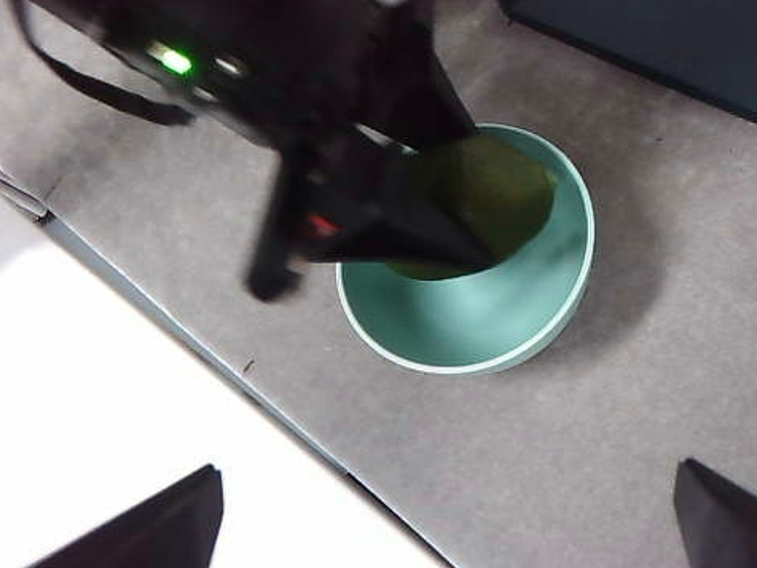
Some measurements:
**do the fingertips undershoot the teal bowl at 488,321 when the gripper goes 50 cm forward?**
no

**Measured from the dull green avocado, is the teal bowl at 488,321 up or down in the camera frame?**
down

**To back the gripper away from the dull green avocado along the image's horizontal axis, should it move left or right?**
left

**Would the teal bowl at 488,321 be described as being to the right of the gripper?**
yes

